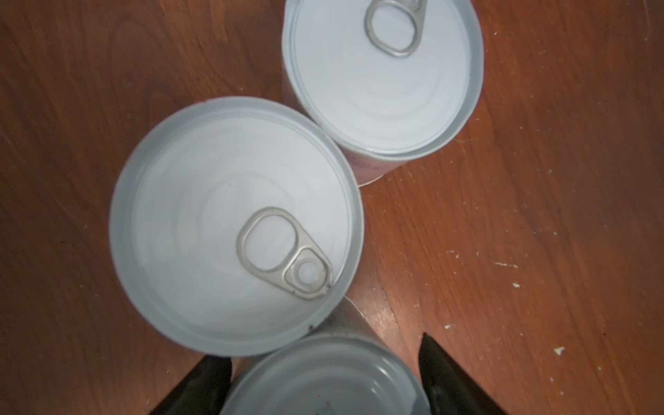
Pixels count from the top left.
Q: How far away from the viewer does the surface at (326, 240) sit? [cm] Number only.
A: 7.9
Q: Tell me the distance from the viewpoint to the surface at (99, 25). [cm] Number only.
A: 12.3
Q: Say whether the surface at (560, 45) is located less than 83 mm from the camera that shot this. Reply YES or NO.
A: NO
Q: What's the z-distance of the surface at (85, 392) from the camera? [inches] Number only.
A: 4.6
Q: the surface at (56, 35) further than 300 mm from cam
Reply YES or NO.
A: NO
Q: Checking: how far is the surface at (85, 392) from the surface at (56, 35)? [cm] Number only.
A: 17.2
